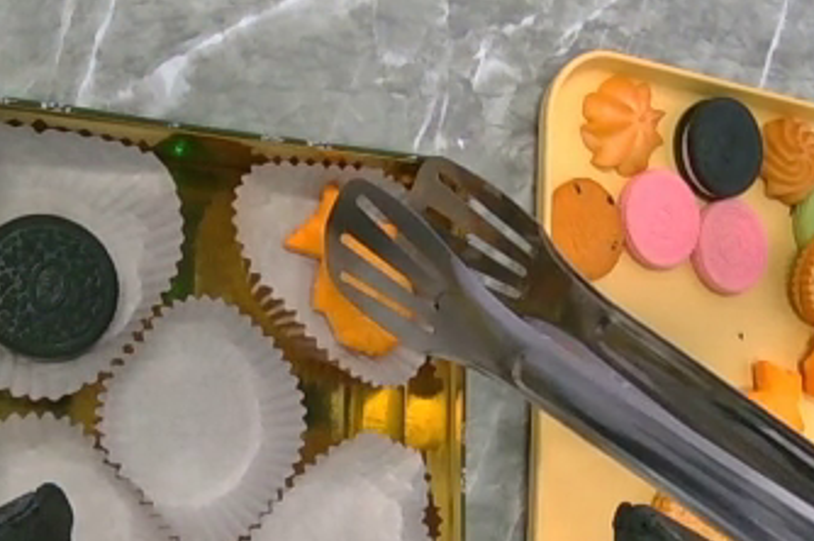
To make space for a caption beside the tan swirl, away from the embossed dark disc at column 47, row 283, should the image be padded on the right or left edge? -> right
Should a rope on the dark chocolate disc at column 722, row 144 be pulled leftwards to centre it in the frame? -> yes
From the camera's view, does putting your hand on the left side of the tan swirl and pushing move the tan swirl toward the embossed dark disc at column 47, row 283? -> no
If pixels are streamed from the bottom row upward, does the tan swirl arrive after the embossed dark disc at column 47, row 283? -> yes
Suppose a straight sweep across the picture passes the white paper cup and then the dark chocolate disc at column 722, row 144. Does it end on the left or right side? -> right
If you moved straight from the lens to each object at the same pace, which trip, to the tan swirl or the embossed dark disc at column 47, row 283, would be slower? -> the tan swirl
